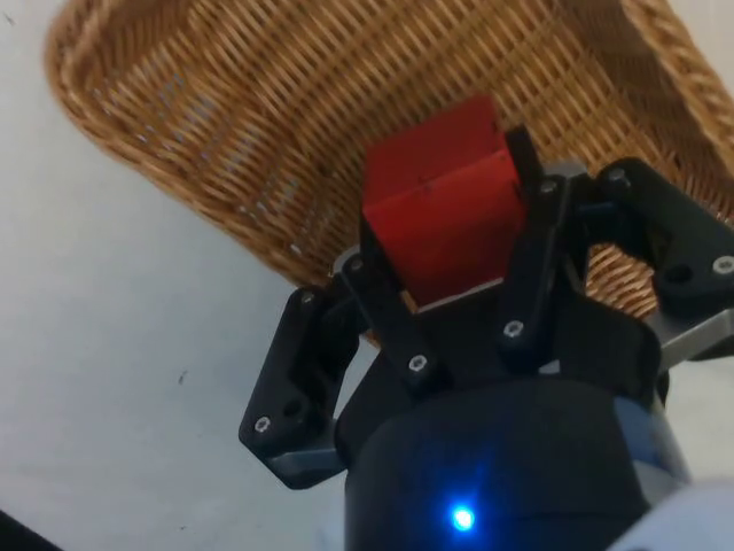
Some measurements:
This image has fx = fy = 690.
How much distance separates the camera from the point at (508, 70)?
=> 31 centimeters
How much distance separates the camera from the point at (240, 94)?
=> 31 centimeters
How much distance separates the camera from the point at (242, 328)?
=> 44 centimeters
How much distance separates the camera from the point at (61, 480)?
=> 56 centimeters
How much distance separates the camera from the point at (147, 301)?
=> 42 centimeters
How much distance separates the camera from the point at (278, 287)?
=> 41 centimeters
